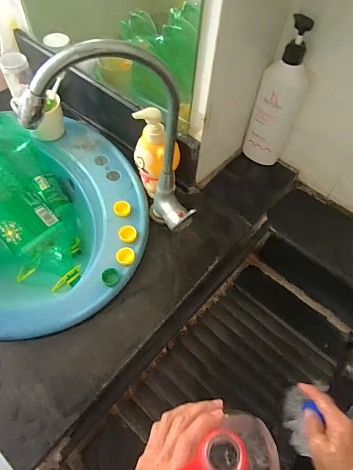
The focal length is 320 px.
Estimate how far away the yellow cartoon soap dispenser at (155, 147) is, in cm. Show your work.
Edges: (147, 107), (153, 198)
Real size ≈ 16.1 cm
Size in pixels = √((153 − 147)² + (198 − 107)²) = 91 px
Depth = focal length × real size ÷ size in pixels = 320 × 16.1 ÷ 91 = 56.6 cm
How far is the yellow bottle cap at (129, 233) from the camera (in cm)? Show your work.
Edges: (118, 234), (137, 234)
Real size ≈ 3.5 cm
Size in pixels = 137 − 118 = 19 px
Depth = focal length × real size ÷ size in pixels = 320 × 3.5 ÷ 19 = 58.9 cm
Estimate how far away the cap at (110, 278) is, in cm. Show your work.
Edges: (110, 268), (110, 287)
Real size ≈ 3.3 cm
Size in pixels = 287 − 268 = 19 px
Depth = focal length × real size ÷ size in pixels = 320 × 3.3 ÷ 19 = 55.6 cm
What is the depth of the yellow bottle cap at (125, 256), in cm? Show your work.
Edges: (115, 256), (135, 256)
Real size ≈ 3.4 cm
Size in pixels = 135 − 115 = 20 px
Depth = focal length × real size ÷ size in pixels = 320 × 3.4 ÷ 20 = 54.4 cm
